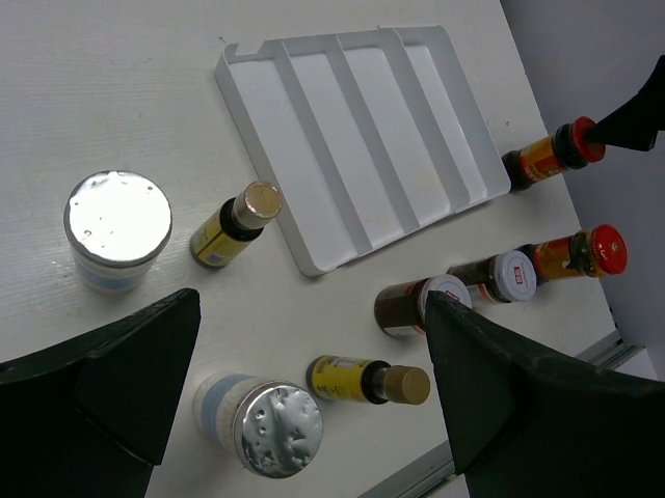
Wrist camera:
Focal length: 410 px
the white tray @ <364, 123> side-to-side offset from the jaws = 5 centimeters right.
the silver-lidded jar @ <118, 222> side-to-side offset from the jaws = 12 centimeters left.
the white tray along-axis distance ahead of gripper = 38 centimeters.
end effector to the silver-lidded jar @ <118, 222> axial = 8 centimeters.
